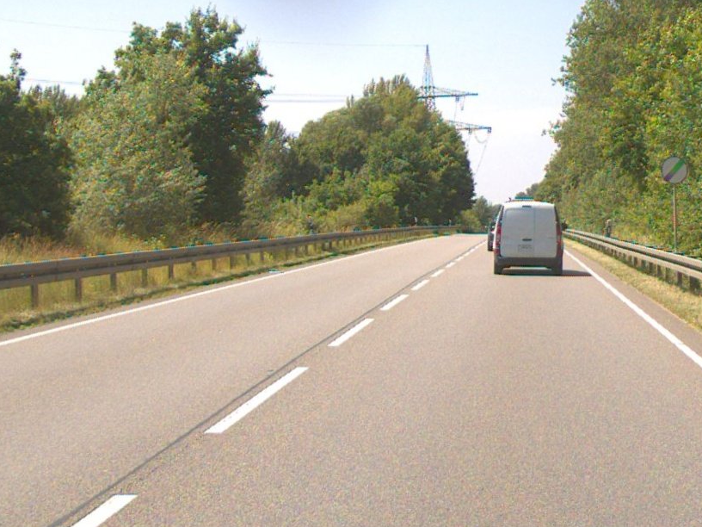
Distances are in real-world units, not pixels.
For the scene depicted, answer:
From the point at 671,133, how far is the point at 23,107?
1776cm

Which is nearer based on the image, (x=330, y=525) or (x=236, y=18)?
(x=330, y=525)

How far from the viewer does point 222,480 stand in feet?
26.5

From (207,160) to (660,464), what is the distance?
46993 millimetres

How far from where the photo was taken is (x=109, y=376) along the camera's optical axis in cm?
1294

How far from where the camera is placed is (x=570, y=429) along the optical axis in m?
9.81

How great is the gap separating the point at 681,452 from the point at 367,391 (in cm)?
368

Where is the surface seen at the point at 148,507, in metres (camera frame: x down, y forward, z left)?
(1.20, 7.45, 1.03)

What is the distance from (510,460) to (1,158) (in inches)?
1069

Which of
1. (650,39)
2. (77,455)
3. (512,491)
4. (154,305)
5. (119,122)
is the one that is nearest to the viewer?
(512,491)

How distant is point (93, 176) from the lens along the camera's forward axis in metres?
40.7

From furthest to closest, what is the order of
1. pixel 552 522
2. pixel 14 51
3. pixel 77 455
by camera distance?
pixel 14 51, pixel 77 455, pixel 552 522

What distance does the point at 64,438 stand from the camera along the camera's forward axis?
9682mm

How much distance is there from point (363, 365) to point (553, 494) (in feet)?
21.0

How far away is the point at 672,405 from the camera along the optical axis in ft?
35.9

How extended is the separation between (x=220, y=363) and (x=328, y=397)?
277cm

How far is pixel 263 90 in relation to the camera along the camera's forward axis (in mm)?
54211

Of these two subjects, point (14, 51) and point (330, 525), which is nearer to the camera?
point (330, 525)

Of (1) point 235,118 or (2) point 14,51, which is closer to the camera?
(2) point 14,51

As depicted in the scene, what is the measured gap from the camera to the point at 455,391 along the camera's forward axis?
1190 cm

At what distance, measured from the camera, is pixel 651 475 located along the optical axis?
315 inches

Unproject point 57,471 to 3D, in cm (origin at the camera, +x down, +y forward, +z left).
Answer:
(113, 832, 166)

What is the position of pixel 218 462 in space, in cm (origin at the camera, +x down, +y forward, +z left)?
(114, 864, 78)
